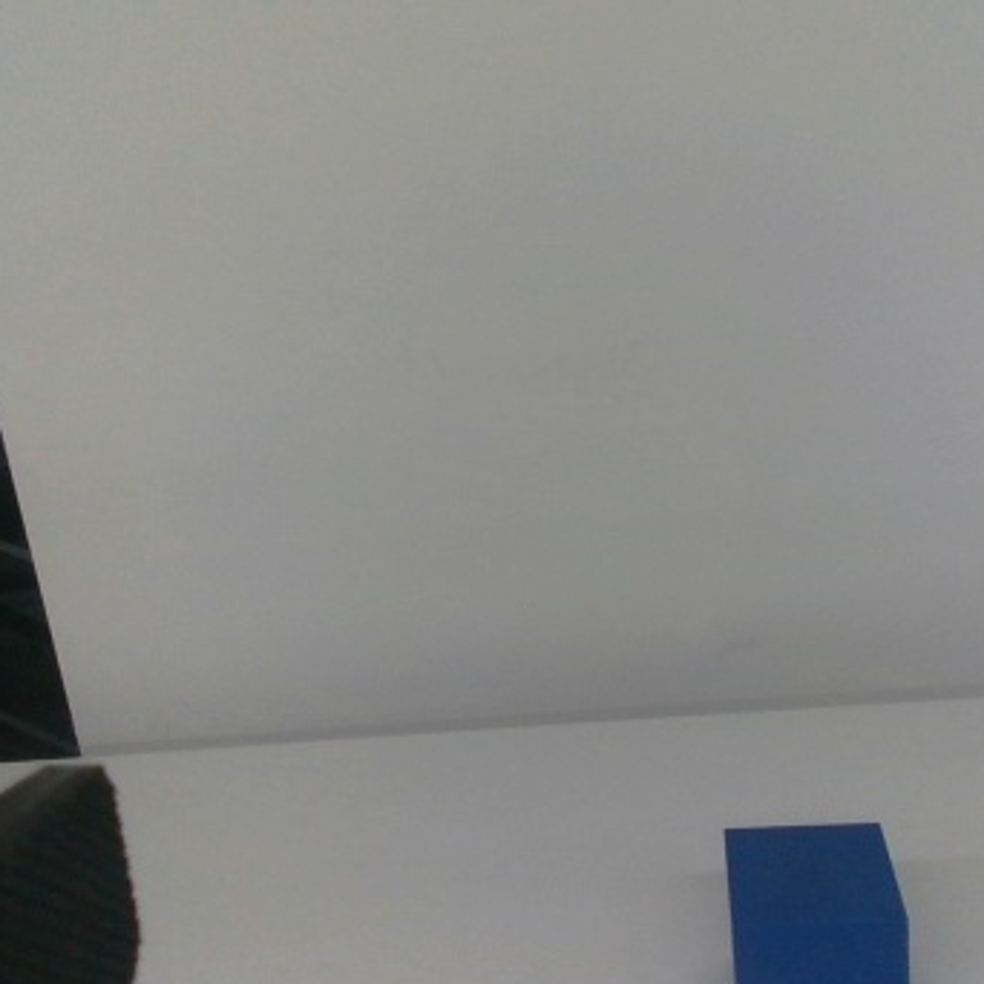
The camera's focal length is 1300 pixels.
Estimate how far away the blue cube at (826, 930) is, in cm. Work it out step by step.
Real size ≈ 4.8 cm
Opposite edges: (732, 935), (908, 927)
Size in the image = √((908 − 732)² + (935 − 927)²) = 176 px
Depth = focal length × real size / size in the image = 1300 × 4.8 / 176 = 35.5 cm
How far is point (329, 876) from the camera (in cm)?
49.2
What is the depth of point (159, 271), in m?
0.566
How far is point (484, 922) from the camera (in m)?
0.458
